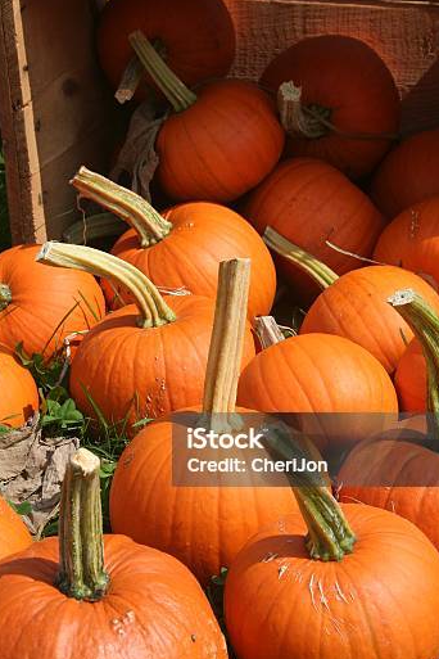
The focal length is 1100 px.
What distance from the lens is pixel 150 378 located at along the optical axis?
103 inches

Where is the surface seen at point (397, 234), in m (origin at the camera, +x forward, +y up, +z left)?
(3.19, 0.28, -0.52)

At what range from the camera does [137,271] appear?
2.62 m

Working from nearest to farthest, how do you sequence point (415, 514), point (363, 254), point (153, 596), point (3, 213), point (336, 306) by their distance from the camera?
point (153, 596), point (415, 514), point (336, 306), point (363, 254), point (3, 213)

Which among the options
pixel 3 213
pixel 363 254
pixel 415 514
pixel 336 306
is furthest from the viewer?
pixel 3 213

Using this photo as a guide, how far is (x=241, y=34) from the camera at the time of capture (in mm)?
3989

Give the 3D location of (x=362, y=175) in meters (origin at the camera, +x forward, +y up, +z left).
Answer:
(3.73, 0.52, -0.49)

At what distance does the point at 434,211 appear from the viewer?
316 cm

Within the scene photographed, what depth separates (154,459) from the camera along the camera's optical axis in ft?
7.27

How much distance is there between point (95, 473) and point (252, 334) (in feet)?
4.21

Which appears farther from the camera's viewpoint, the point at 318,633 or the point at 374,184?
the point at 374,184

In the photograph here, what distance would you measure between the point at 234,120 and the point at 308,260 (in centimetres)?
56

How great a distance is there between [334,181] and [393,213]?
30 centimetres

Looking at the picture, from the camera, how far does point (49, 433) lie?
2774mm

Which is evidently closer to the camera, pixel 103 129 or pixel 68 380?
pixel 68 380

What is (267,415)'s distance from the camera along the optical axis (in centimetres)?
237

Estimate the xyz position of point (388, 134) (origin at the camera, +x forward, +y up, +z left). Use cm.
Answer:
(365, 65, -56)

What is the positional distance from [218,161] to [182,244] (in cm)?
39

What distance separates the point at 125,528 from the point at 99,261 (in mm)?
649

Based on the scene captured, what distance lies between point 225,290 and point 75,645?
0.78 meters

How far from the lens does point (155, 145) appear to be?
343 centimetres

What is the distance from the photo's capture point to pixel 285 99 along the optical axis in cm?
333

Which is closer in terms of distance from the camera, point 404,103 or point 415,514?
point 415,514
